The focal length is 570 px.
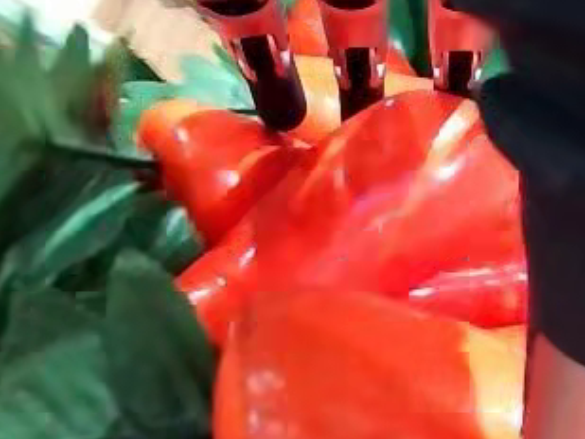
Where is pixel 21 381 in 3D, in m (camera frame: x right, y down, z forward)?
(-0.048, 0.030, 0.117)

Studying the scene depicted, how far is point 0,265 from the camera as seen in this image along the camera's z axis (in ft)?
0.393

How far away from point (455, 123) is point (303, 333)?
5.2 cm

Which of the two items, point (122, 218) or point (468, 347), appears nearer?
point (468, 347)

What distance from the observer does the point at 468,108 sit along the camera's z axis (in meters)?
0.117

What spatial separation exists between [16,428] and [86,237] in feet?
0.122

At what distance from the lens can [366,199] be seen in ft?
0.363

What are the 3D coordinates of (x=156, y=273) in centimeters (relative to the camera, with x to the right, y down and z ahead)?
(-2.6, 1.1, 12.5)

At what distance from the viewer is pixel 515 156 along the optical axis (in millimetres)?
59

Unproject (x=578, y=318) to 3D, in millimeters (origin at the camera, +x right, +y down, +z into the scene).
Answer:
(32, 11, 59)

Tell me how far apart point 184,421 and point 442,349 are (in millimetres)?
53

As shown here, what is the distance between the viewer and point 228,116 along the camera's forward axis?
5.47 inches

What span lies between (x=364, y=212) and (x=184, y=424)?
0.176 ft

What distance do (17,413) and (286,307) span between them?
52 mm

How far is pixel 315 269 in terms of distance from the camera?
0.109 meters

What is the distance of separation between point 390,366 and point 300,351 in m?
0.016

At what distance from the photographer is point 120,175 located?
0.425 feet

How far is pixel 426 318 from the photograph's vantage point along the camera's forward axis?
94 mm

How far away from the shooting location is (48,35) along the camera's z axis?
157mm
